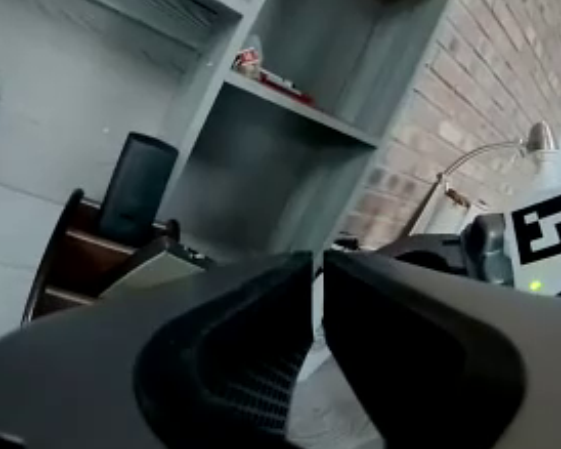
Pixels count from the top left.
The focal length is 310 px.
Using depth, how far is pixel (377, 173) from pixel (289, 89), in cm? Reply in plain English.
The vector from pixel (377, 173) to pixel (289, 89) has a length of 32 cm.
Give me the range from the camera to pixel (330, 175). [cm] Reply in plain English.
Along the camera's viewing axis, pixel (330, 175) is 48 cm out.
Distance, pixel (330, 175) to pixel (476, 37), in cm? Reply in plain English.
The estimated distance from pixel (476, 37) to pixel (330, 175) is 52 cm.
